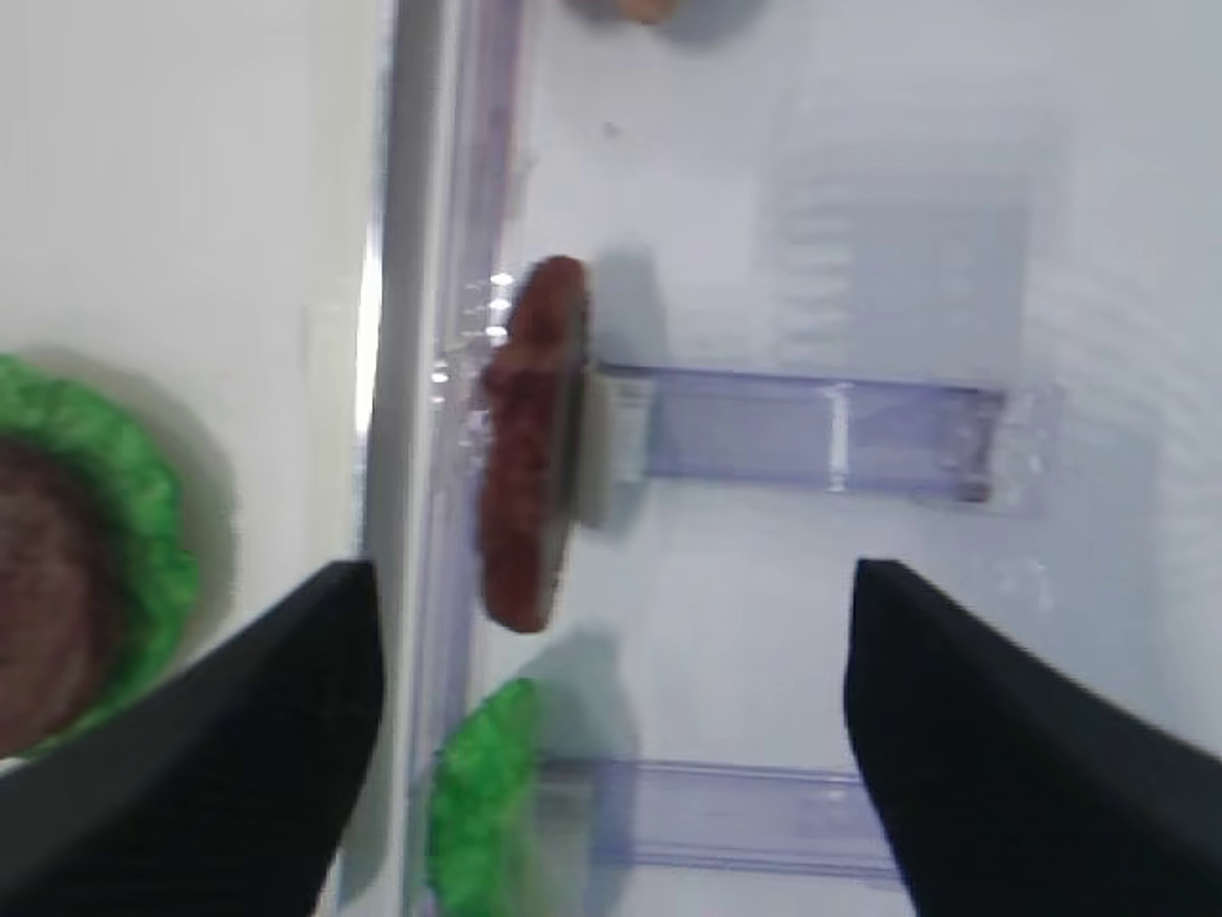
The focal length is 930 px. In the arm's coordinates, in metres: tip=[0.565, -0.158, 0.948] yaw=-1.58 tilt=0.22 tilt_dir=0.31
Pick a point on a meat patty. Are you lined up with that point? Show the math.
Meat patty: at (62, 593)
Spot straight below the gripper: (644, 448)
Error right in the picture ≈ -0.155 m
Error up in the picture ≈ -0.040 m
Picture right, in the arm's axes = (cos(yaw), sin(yaw)) = (cos(-1.58), sin(-1.58)) = (-0.009, -1.000)
Picture up, in the arm's axes = (-sin(yaw), cos(yaw)) = (1.000, -0.009)
Move = error right × picture right + error up × picture up = -0.155 × (-0.009, -1.000) + (-0.040) × (1.000, -0.009) = (-0.039, 0.155) m
New position = tip + move = (0.565, -0.158) + (-0.039, 0.155) = (0.526, -0.003) m
Distance to move = √((-0.039)² + 0.155²) = 0.160 m
Lined up (within 0.02 m)? 0.160 ≥ 0.02, so no
